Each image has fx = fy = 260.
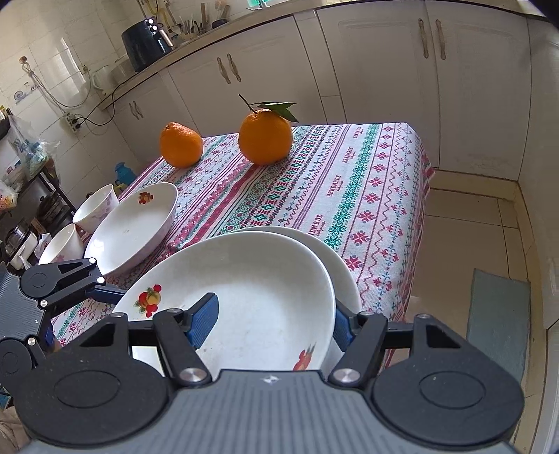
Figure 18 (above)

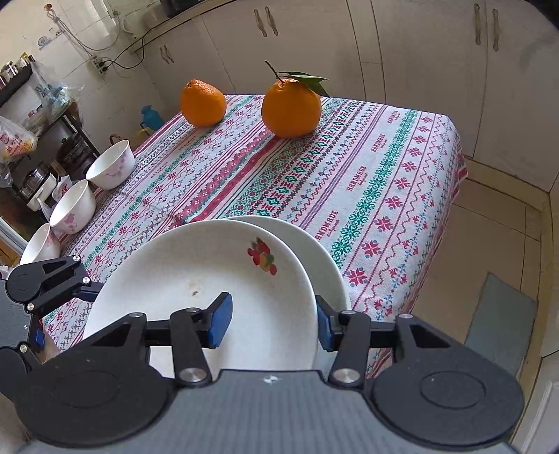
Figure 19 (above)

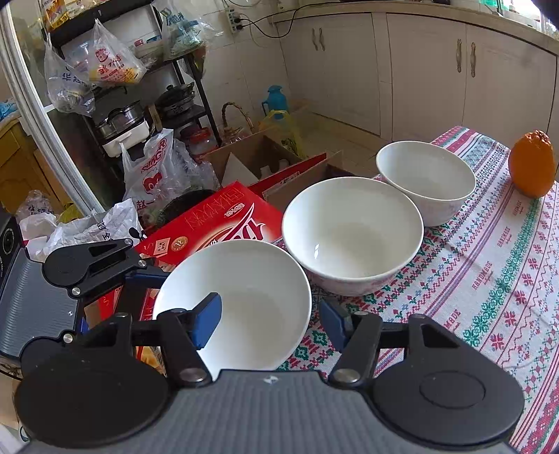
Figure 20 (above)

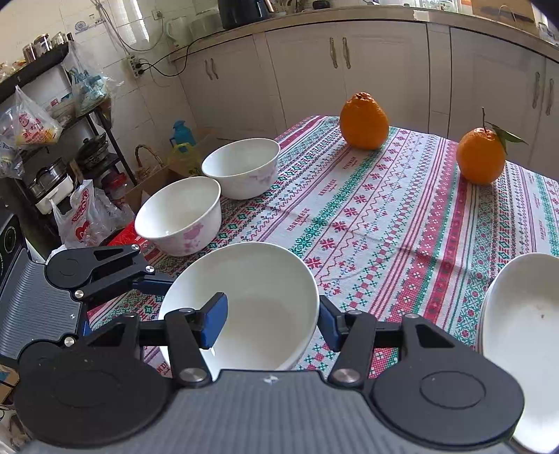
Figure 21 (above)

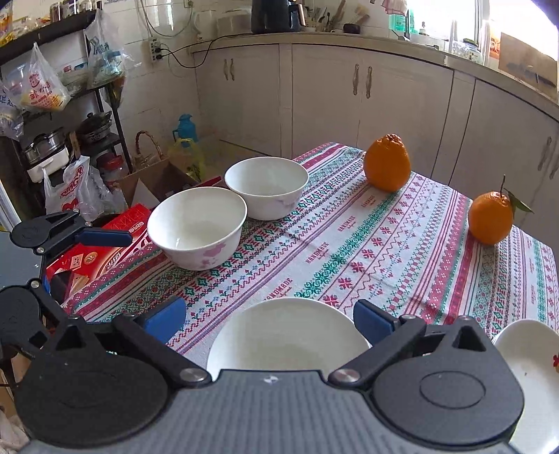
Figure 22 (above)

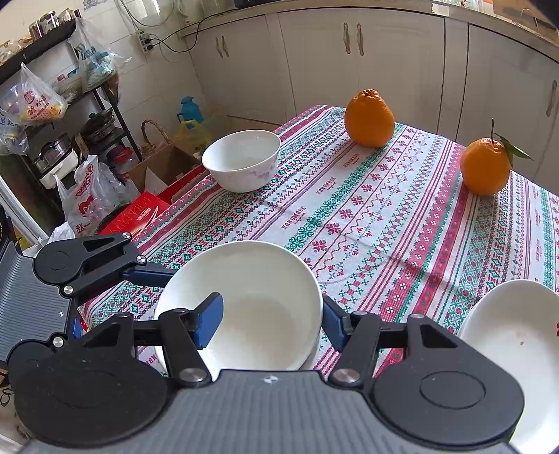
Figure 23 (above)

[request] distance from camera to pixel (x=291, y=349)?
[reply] Estimated at 5.7 in.
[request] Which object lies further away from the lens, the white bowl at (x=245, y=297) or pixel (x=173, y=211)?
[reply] It's pixel (x=173, y=211).
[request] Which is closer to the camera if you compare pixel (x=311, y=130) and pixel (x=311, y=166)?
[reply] Pixel (x=311, y=166) is closer to the camera.
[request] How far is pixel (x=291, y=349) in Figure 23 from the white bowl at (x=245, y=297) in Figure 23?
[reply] About 1.9 in apart.
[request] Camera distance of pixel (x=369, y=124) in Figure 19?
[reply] 12.3 in.
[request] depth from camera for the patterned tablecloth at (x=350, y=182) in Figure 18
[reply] Close to 11.6 in.
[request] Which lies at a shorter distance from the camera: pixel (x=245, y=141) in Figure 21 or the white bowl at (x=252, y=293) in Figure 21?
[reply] It looks like the white bowl at (x=252, y=293) in Figure 21 is nearer.
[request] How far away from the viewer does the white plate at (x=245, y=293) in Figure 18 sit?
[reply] I'd estimate 6.9 in.
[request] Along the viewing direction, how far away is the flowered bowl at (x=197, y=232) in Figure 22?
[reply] 12.4 in from the camera.
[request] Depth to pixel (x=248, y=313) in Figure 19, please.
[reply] That's 6.2 in.
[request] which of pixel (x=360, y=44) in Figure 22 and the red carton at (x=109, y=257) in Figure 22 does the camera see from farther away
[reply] Pixel (x=360, y=44) in Figure 22, by depth.
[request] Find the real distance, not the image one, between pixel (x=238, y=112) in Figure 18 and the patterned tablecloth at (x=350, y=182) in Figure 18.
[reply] It's about 41.2 in.
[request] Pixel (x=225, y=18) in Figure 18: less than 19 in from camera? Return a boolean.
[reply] False
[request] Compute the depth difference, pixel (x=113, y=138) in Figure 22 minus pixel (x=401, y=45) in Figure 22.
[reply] Something like 19.1 in.
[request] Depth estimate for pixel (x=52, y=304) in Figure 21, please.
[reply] Roughly 5.1 in.
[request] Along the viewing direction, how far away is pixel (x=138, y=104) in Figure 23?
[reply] It's about 54.2 in away.
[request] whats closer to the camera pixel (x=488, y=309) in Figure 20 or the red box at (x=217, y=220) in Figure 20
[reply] Pixel (x=488, y=309) in Figure 20 is closer to the camera.
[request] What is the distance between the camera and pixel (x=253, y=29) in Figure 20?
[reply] The depth is 48.5 in.
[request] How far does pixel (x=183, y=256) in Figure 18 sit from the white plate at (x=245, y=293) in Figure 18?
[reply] Just about 2.4 in.
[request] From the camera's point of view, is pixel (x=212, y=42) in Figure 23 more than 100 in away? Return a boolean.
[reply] False
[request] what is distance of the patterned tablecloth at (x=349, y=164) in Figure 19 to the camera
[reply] The depth is 10.9 in.
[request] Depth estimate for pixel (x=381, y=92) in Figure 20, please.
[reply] It's about 41.3 in away.
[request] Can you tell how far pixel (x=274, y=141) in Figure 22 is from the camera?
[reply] Maybe 56.7 in.
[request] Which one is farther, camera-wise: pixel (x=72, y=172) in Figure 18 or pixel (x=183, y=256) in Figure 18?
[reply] Pixel (x=72, y=172) in Figure 18, it's more distant.
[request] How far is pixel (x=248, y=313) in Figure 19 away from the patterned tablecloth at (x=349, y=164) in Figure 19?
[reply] Looks like 8.1 in.
